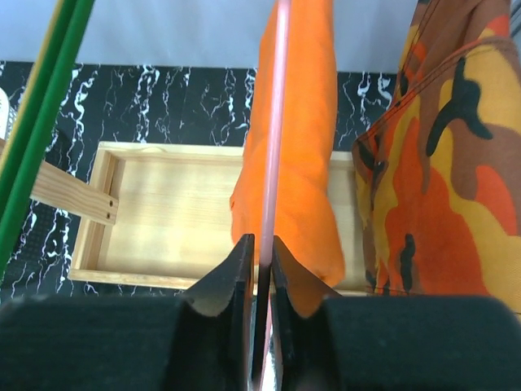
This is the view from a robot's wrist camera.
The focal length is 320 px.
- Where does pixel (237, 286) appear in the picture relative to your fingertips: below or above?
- Below
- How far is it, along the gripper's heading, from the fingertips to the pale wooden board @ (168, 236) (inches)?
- 9 inches
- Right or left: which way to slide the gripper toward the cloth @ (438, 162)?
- Right
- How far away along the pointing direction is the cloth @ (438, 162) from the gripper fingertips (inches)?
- 4 inches
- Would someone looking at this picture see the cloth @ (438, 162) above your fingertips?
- Yes
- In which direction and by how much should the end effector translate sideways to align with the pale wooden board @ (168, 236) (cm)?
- Left 16 centimetres
